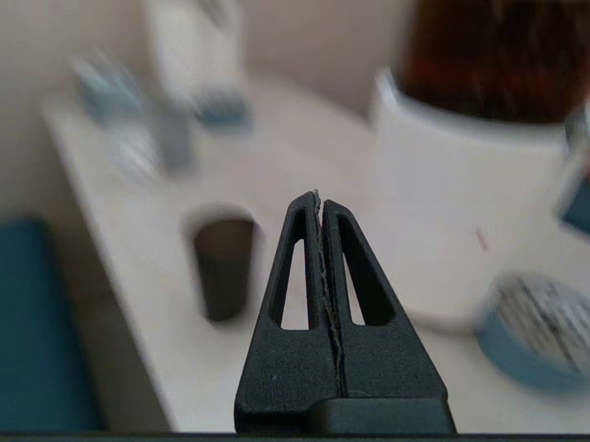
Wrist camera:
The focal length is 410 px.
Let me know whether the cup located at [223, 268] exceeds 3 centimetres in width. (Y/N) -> Y.
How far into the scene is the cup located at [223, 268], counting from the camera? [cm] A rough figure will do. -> ~41 centimetres.
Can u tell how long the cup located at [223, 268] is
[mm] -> ~119 millimetres.
